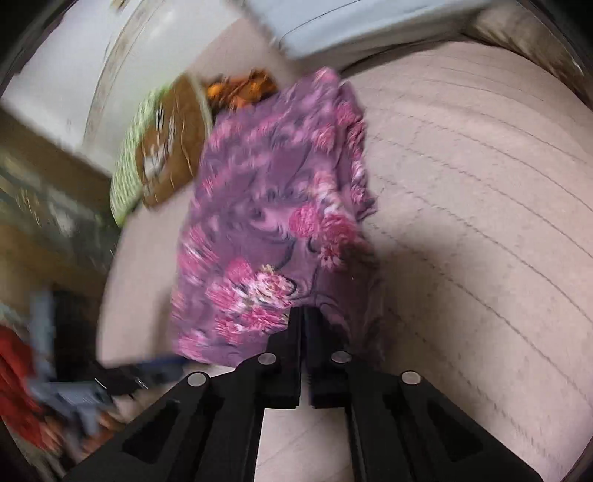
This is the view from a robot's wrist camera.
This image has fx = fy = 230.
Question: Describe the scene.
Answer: A purple cloth with pink flowers lies on a pale quilted bed, with the dark gripper reaching in from the bottom. Behind it are a brown cushion, a green patterned item and a bundle of orange fabric. Blurry red and grey-blue things are at the lower left.

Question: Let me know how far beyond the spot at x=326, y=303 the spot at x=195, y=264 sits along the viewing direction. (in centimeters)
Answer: The spot at x=195, y=264 is farther by 6 cm.

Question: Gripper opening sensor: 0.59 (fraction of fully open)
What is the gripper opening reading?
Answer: 0.59 of fully open

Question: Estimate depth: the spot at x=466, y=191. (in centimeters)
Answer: The spot at x=466, y=191 sits about 11 cm away.

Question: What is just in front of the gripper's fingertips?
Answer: A floral-patterned cloth

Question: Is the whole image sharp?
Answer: No, the left side is noticeably blurry, while the middle is clearer.

